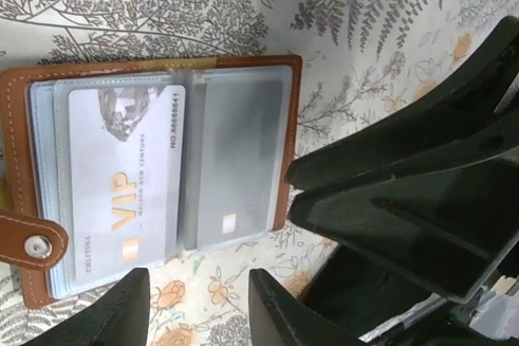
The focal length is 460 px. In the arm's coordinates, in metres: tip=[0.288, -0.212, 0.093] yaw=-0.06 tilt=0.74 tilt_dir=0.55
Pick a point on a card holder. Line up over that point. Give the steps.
Card holder: pixel (150, 142)
Going straight down, the gripper lands at: (110, 201)
Offset right in the image ≈ 0.022 m
Offset up in the image ≈ 0.022 m
Image right, in the arm's axes = (cos(yaw), sin(yaw)) = (cos(-0.06), sin(-0.06)) = (0.998, -0.060)
Image up, in the arm's axes = (-sin(yaw), cos(yaw)) = (0.060, 0.998)
Move = offset right · image right + offset up · image up = 0.022 · (0.998, -0.060) + 0.022 · (0.060, 0.998) = (0.023, 0.021) m
New position = tip + move = (0.288, -0.212) + (0.023, 0.021) = (0.311, -0.191) m
Length of the move = √(0.023² + 0.021²) = 0.031 m
Lined up before the move (within 0.02 m)? 0.031 ≥ 0.02, so no
